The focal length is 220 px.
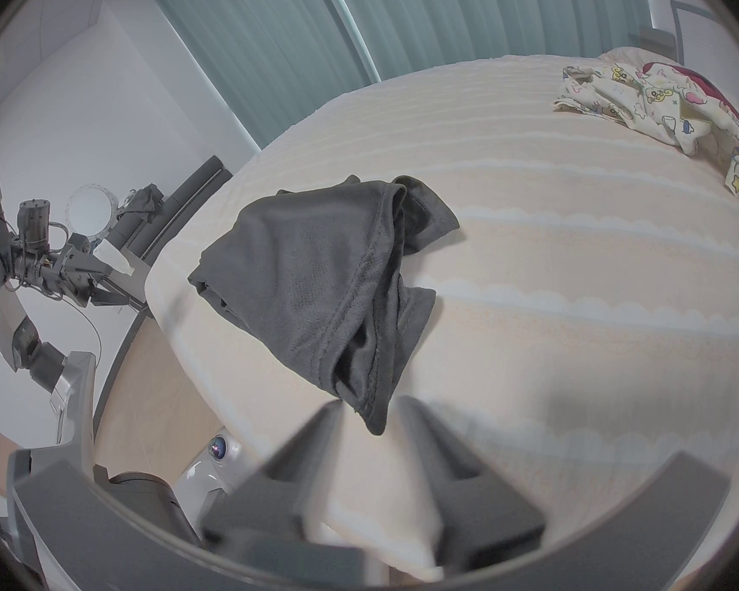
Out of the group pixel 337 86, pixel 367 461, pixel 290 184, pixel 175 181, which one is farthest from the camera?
pixel 175 181

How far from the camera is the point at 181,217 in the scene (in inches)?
59.68

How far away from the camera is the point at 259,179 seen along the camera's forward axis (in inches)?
20.38

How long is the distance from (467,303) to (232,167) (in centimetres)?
259.0

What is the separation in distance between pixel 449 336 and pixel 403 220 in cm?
10.6

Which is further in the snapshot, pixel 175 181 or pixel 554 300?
pixel 175 181

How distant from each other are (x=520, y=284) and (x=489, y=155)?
0.172 meters

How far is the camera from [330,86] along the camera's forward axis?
1241 millimetres

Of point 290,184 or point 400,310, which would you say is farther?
point 290,184

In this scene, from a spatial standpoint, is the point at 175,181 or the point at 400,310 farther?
the point at 175,181

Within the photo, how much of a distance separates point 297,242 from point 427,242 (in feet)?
0.383

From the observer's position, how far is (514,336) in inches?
4.32

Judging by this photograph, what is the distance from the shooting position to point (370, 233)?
17.4 centimetres

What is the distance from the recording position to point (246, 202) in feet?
1.448

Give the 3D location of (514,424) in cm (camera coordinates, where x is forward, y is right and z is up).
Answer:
(8.8, 7.0, -6.3)

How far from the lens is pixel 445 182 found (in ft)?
0.670

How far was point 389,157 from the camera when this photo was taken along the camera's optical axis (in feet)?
0.927

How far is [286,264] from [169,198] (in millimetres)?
2195

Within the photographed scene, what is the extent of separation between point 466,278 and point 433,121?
333mm

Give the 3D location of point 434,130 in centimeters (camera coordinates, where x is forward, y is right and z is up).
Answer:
(28.6, 10.2, 25.3)

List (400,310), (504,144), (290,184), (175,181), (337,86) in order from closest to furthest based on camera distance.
1. (400,310)
2. (504,144)
3. (290,184)
4. (337,86)
5. (175,181)

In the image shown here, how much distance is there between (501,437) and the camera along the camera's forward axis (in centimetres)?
8.7

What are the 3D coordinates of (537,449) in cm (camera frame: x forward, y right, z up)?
(7.6, 7.8, -7.3)
